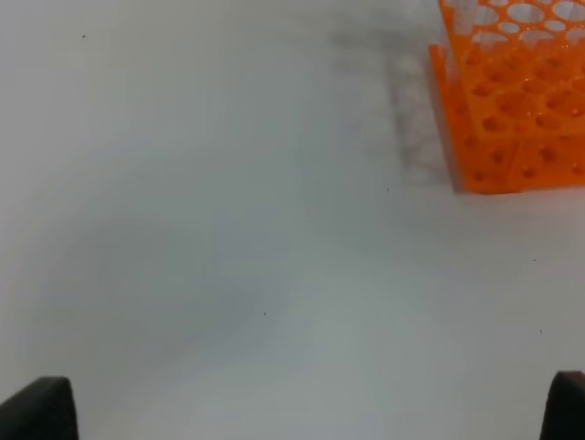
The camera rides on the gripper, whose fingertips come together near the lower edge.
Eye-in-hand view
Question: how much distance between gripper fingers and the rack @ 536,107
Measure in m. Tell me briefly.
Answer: Distance from the fingertips to the rack @ 536,107: 0.39 m.

